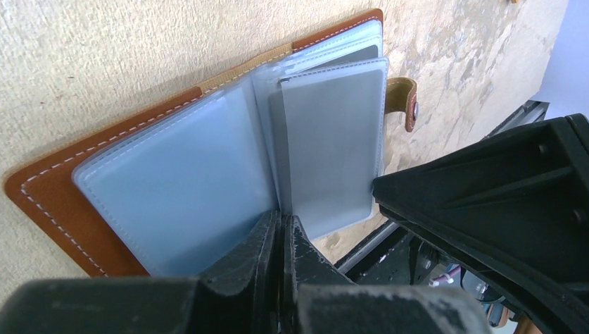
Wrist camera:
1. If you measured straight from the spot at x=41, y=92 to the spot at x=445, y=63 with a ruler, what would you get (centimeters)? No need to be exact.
~23 centimeters
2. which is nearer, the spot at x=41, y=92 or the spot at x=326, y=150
The spot at x=41, y=92
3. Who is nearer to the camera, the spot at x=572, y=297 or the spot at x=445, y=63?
The spot at x=572, y=297
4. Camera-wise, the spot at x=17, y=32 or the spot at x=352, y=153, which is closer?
The spot at x=17, y=32
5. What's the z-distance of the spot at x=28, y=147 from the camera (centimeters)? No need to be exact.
~8 centimeters
